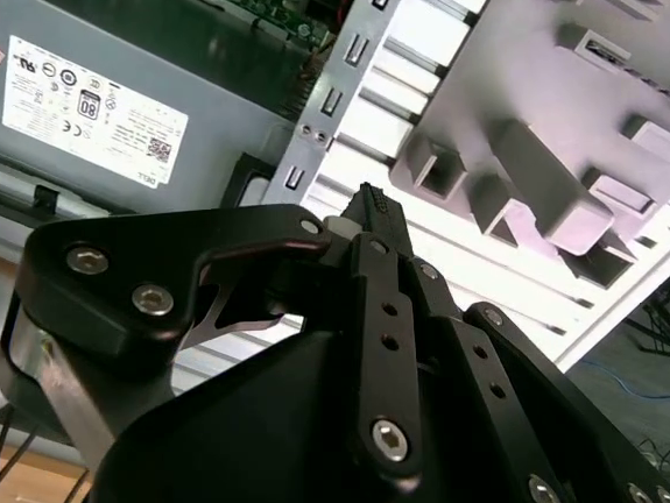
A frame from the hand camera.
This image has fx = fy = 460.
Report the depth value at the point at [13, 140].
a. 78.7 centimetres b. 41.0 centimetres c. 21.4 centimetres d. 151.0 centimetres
c.
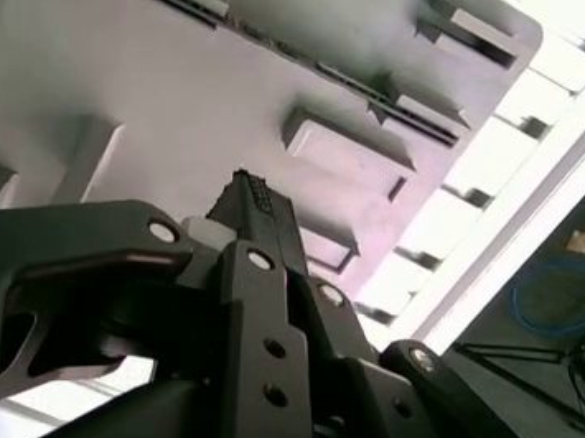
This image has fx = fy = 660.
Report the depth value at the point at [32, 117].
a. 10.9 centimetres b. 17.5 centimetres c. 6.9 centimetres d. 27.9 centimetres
d.
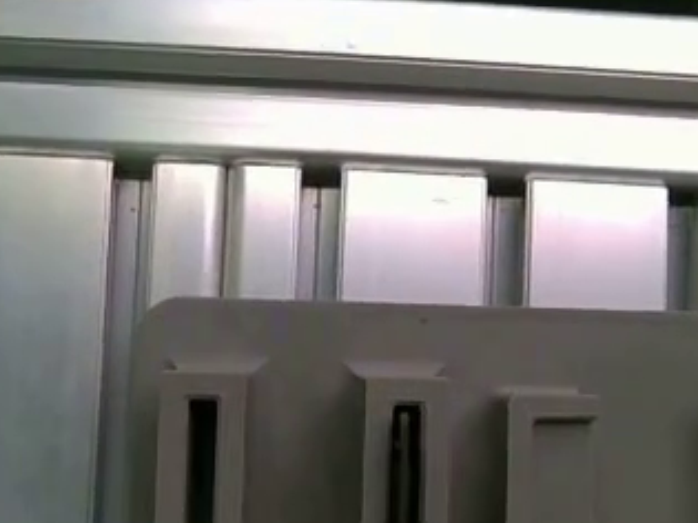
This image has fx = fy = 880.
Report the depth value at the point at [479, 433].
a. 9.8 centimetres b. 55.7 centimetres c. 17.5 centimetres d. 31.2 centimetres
c.
